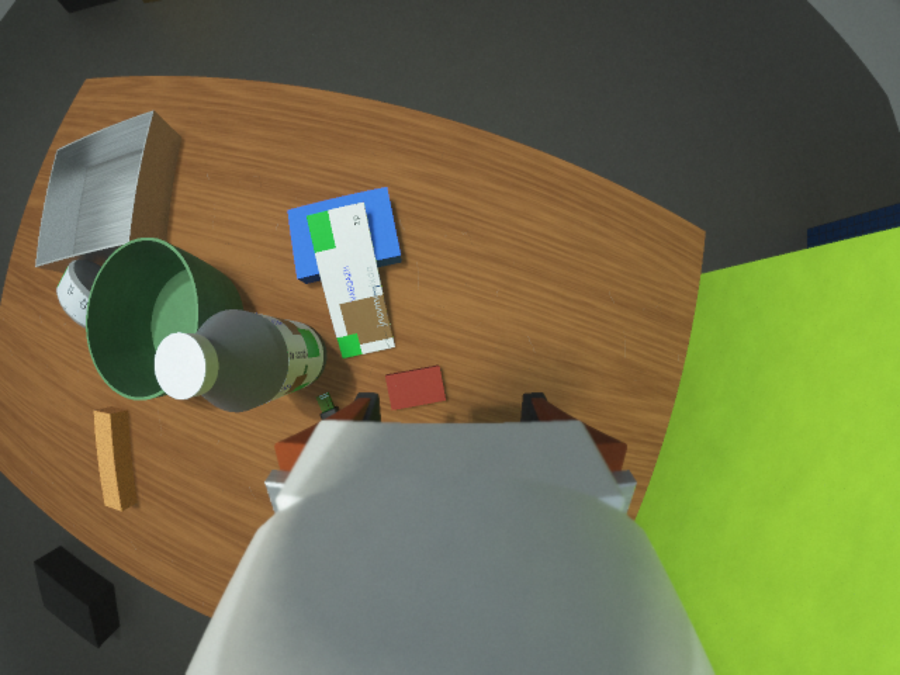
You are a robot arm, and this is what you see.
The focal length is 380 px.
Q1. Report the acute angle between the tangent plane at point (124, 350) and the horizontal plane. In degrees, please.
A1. Approx. 87°

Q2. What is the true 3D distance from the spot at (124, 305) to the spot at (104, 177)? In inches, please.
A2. Approx. 8.1 inches

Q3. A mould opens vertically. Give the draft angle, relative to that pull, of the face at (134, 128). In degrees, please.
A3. Approx. 0°

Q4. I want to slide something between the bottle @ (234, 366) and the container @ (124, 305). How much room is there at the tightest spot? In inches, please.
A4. Approx. 0.8 inches

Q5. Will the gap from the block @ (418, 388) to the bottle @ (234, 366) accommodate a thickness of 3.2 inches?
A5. No

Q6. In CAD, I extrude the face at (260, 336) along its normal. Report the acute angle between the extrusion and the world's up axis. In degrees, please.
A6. Approx. 66°

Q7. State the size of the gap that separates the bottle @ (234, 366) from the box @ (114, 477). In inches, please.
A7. Approx. 7.4 inches

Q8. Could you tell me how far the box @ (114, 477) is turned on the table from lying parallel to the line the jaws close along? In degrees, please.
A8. Approx. 87°

